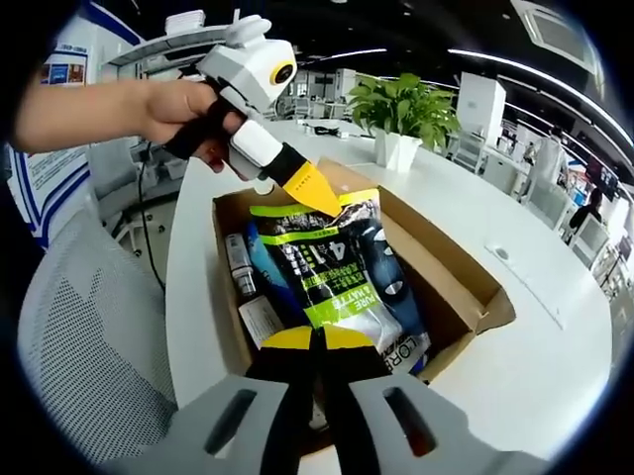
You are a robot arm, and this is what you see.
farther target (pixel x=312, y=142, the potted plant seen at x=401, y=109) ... pixel x=312, y=142
